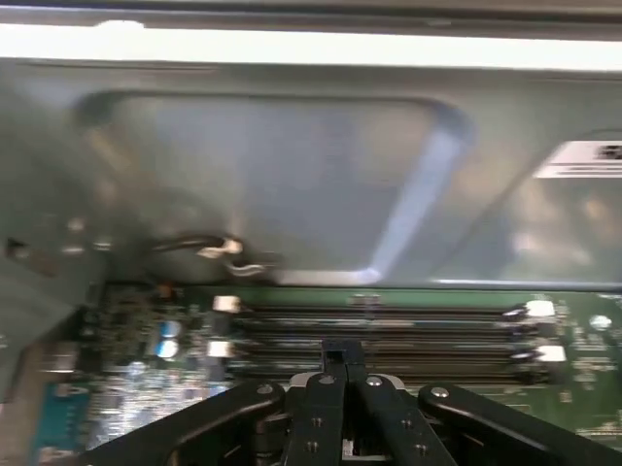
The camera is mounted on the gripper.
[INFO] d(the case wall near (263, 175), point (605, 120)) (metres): 0.084
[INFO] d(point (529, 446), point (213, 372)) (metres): 0.122
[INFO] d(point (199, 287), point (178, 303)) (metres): 0.013
